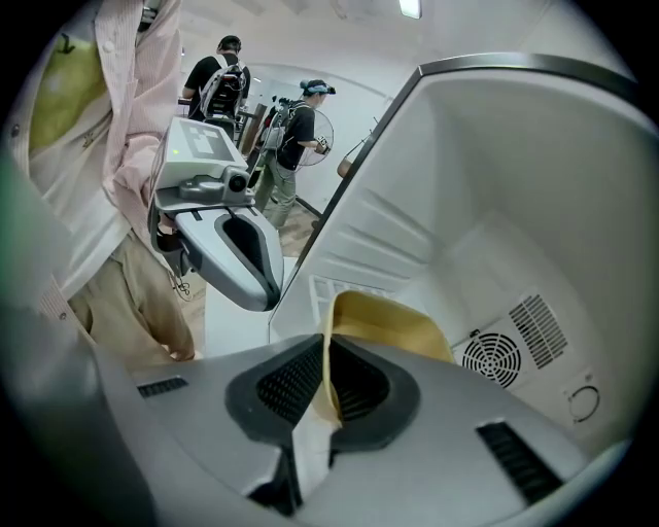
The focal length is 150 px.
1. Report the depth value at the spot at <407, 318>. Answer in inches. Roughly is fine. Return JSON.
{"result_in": 7}
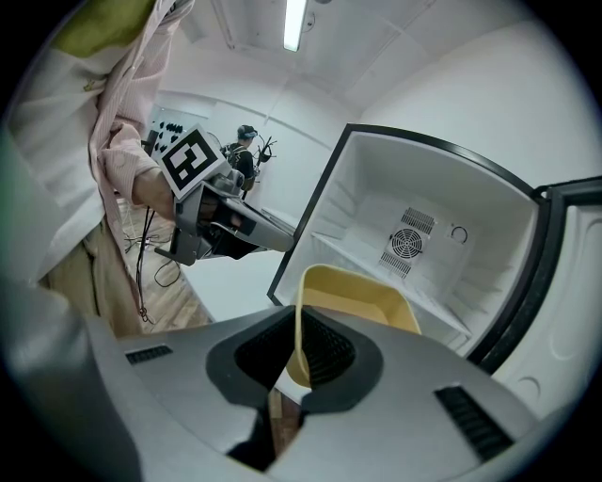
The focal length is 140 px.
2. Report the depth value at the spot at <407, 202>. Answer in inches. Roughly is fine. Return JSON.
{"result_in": 14}
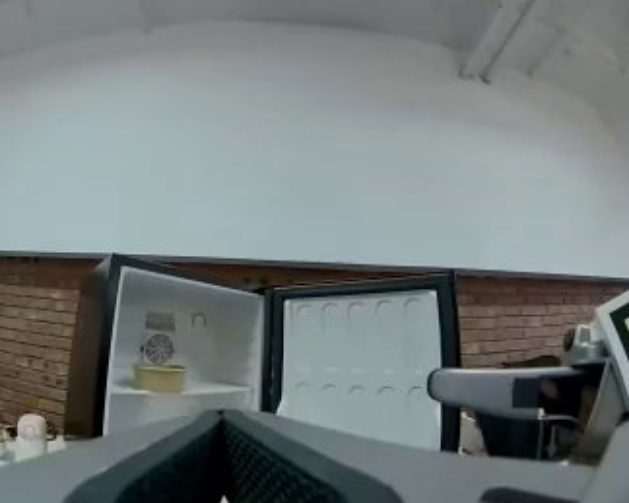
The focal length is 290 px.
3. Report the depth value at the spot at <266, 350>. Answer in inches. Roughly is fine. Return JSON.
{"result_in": 27}
